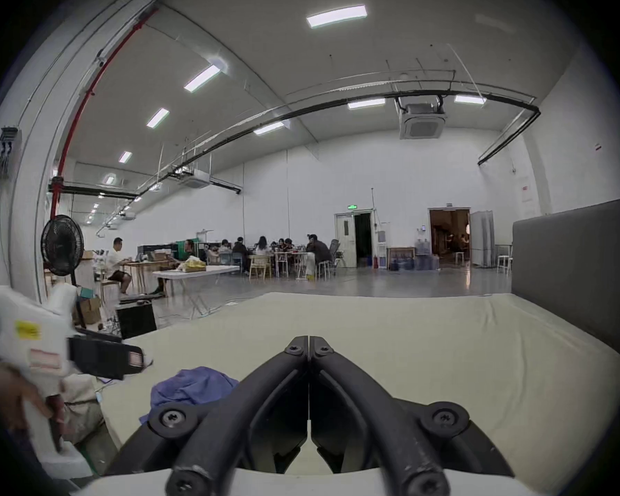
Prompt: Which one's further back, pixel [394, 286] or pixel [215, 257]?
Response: Pixel [215, 257].

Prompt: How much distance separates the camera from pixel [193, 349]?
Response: 0.64 meters.

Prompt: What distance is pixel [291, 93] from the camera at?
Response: 4.23 meters.

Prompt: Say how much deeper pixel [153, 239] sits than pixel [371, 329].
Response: 7.42 meters.

